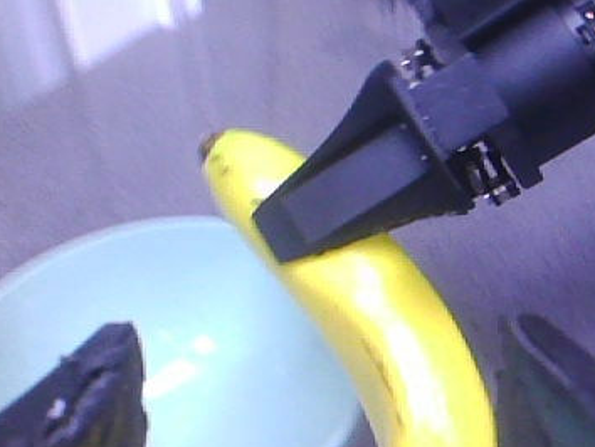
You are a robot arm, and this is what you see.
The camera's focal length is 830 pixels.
the banana near (426,434)–pixel (195,163) distance	45cm
the banana near (426,434) camera depth	23cm
the bowl near (200,367) distance from viewpoint	46cm
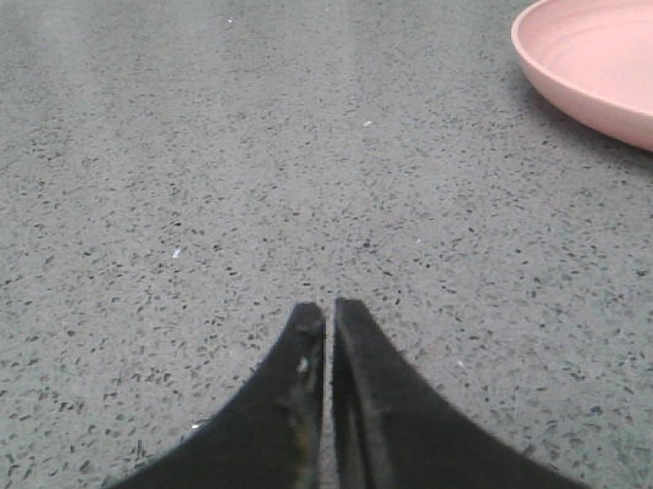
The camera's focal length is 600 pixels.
pixel (258,301)–the pink plate near (629,62) distance	24cm
the pink plate near (629,62) camera depth	32cm
pixel (457,314) distance from viewpoint	19cm
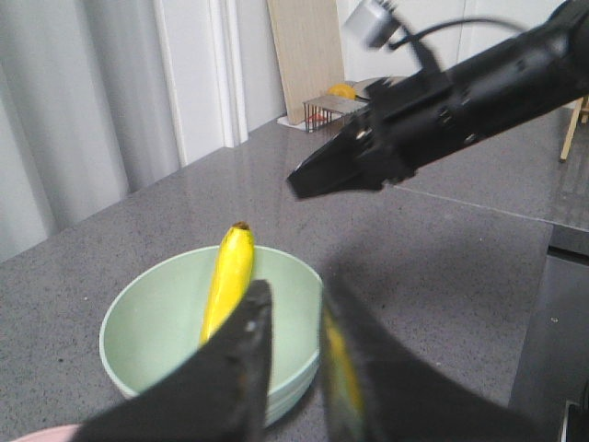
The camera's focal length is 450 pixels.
the wooden board near (307,52)–pixel (304,333) distance	71cm
the wooden board near (307,52) camera depth	99cm
pixel (304,333) distance from viewpoint	44cm
